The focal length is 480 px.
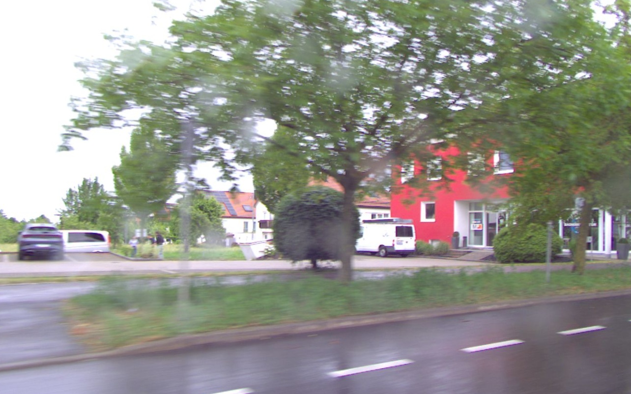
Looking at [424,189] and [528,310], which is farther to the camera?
[424,189]

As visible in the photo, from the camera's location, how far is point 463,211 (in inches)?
1325

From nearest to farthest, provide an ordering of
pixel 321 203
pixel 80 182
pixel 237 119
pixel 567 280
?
pixel 237 119
pixel 567 280
pixel 321 203
pixel 80 182

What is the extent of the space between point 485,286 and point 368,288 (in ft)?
9.74

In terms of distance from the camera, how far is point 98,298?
718 cm

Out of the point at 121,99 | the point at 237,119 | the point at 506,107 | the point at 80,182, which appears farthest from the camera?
the point at 80,182

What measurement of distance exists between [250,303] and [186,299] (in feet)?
3.13

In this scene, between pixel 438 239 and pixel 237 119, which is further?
pixel 438 239

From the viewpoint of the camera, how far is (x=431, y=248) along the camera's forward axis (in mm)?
31108

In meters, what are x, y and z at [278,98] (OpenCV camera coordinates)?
(-0.45, -1.13, 5.81)

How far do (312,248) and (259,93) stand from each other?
28.2 ft

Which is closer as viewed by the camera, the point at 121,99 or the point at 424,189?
the point at 121,99

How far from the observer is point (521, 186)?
34.5ft

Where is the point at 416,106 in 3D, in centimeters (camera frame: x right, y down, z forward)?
(162, -140, 816)

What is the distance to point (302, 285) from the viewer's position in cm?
777

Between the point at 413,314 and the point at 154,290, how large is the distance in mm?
4088

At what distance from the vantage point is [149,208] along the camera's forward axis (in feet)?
24.3

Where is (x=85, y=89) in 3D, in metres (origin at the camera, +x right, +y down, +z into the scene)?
(-3.76, -1.70, 7.66)

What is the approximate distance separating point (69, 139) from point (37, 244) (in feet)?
46.4

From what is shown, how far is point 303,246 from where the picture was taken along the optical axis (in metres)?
13.9

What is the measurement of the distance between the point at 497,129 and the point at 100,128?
6.60 m

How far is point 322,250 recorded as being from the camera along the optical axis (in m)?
14.2

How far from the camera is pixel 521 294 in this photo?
30.7 feet
